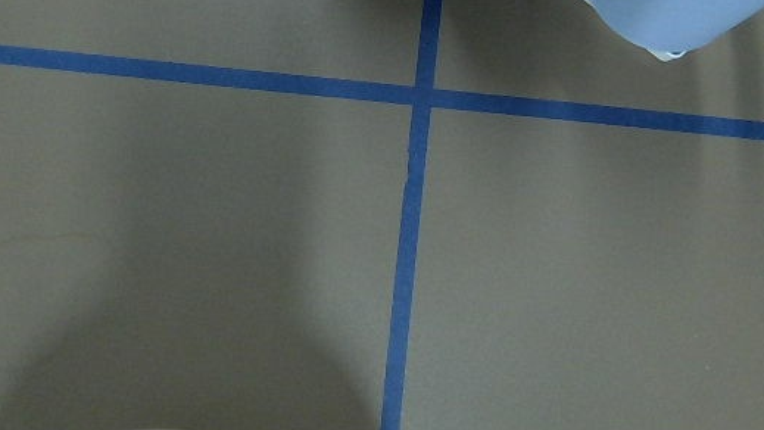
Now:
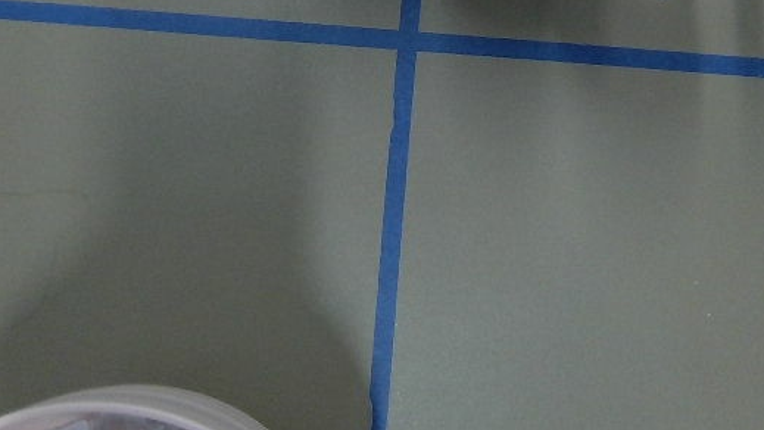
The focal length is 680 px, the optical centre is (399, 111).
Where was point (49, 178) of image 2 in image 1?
[72, 223]
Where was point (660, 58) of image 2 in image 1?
[663, 118]
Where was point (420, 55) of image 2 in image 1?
[434, 110]
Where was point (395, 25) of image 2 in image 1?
[411, 82]
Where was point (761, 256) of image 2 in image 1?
[758, 311]
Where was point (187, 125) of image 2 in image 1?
[208, 174]
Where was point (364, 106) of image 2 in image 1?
[379, 159]
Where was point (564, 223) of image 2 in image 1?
[570, 275]
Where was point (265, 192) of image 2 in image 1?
[282, 240]
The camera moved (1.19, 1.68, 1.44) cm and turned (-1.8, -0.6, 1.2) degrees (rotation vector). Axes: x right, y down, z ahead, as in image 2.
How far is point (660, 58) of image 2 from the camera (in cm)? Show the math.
In image 1: (663, 118)
Lens distortion: small
Without the rotation = (663, 118) rotated by (1.8, 0.6, -1.2) degrees = (671, 91)
Parallax in y = 91 - 58 = 33 px
Pixels from centre = 91 - 111 = -20 px
Depth = (focal length * move down - pixels from centre * move ahead) / parallax = (680 * 1.68 - (-20) * 1.44) / 33 = (1142.4 - (-28.8)) / 33 = 1171.2 / 33 = 35.5 cm
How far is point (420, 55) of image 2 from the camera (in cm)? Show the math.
In image 1: (434, 110)
Lens distortion: small
Without the rotation = (434, 110) rotated by (1.8, 0.6, -1.2) degrees = (441, 88)
Parallax in y = 88 - 55 = 33 px
Pixels from centre = 88 - 111 = -23 px
Depth = (focal length * move down - pixels from centre * move ahead) / parallax = (680 * 1.68 - (-23) * 1.44) / 33 = (1142.4 - (-33.12)) / 33 = 1175.52 / 33 = 35.6 cm
